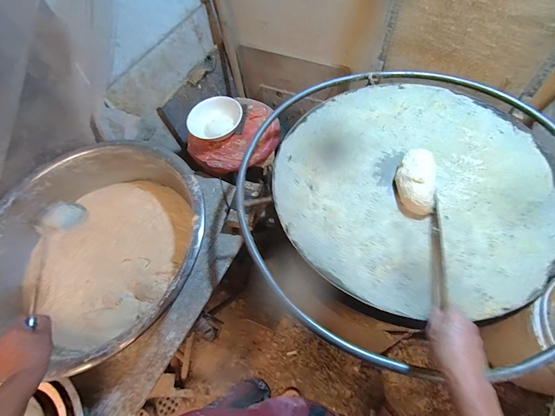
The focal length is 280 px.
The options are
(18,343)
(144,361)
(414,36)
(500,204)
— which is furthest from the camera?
(414,36)

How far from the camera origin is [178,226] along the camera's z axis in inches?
32.63

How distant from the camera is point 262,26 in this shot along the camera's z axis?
3.681 feet

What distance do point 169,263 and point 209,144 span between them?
1.319ft

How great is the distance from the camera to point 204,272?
0.813 m

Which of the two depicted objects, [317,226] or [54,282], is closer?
[317,226]

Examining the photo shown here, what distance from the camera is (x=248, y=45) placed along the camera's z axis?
1.187 m

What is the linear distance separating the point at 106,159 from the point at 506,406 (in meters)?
1.408

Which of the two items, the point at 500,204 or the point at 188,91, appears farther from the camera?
the point at 188,91

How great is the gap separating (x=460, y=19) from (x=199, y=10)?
0.899 m

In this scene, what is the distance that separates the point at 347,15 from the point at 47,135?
3.354ft

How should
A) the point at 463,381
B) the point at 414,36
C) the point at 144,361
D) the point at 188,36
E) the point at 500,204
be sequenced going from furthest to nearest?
the point at 188,36 > the point at 414,36 > the point at 144,361 > the point at 500,204 > the point at 463,381

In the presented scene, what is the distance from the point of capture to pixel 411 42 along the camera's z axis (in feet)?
2.920

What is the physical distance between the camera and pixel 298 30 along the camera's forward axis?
1.100 metres

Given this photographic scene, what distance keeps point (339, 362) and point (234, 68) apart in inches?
54.66

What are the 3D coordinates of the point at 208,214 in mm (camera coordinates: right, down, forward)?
(-218, 18, 903)

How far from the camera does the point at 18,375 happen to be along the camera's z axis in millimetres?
457

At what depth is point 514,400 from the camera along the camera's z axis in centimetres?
78.7

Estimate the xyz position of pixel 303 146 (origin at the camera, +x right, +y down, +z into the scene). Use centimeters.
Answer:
(7.0, -16.1, 72.3)

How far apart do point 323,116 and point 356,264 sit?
0.425 meters

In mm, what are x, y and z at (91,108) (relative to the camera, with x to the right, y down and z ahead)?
(-533, -287, 817)

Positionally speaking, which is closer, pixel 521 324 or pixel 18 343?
pixel 18 343

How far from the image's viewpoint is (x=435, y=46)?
861 millimetres
